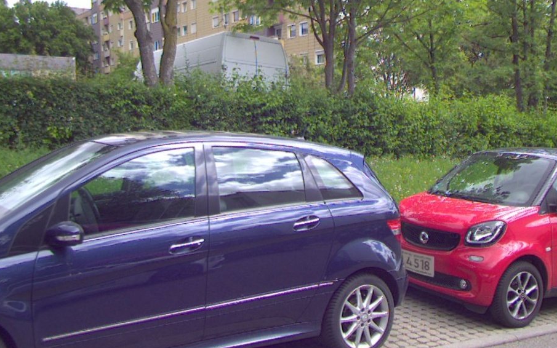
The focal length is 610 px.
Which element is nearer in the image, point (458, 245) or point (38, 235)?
point (38, 235)

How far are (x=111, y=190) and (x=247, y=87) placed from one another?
7.00 meters

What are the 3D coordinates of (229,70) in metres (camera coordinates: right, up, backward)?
(-0.99, 1.97, -11.96)

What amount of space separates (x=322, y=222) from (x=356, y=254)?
0.48 metres

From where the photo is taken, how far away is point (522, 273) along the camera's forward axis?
18.0 feet

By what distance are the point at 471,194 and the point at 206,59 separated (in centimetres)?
846

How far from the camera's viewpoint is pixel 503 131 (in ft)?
55.3

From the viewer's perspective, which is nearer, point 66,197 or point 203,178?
point 66,197

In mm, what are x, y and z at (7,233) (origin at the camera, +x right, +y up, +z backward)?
(-1455, -305, -3226)

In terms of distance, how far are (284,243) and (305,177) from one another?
47 centimetres

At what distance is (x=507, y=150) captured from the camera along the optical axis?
676 inches

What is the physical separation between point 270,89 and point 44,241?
29.0 ft

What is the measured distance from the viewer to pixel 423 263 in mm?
5817

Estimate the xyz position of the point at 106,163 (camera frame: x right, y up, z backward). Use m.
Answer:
(-1.04, 0.06, -3.64)

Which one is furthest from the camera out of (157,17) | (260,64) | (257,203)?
(260,64)

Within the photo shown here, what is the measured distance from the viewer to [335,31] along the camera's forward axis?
50.5 ft

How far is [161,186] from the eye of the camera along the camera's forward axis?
484 centimetres

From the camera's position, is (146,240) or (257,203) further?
(257,203)

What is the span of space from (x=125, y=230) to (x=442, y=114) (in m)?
12.8

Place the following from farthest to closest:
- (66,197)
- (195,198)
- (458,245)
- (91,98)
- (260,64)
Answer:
(260,64)
(91,98)
(458,245)
(195,198)
(66,197)

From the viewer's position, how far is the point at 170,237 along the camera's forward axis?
371cm

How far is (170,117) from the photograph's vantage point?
10.5 metres

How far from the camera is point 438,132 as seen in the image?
14.9m
